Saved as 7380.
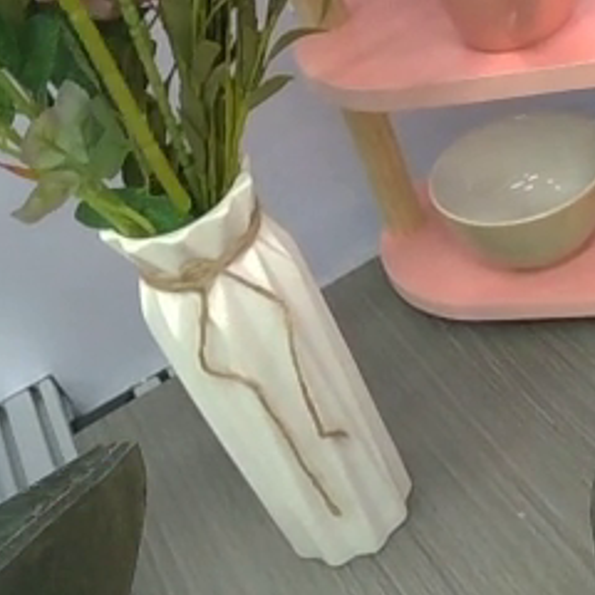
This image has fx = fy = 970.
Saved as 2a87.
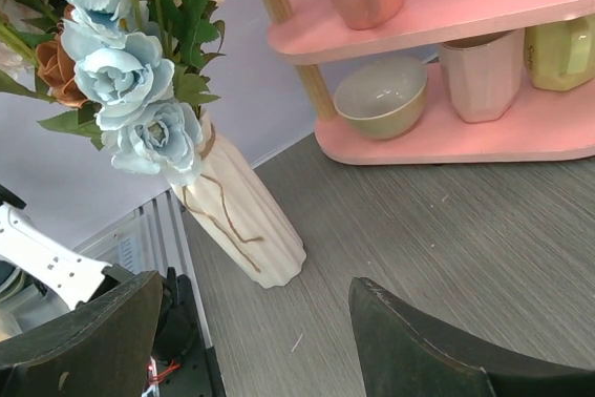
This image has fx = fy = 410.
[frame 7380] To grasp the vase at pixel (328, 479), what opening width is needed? ~3.0in
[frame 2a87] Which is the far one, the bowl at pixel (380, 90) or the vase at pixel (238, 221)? the bowl
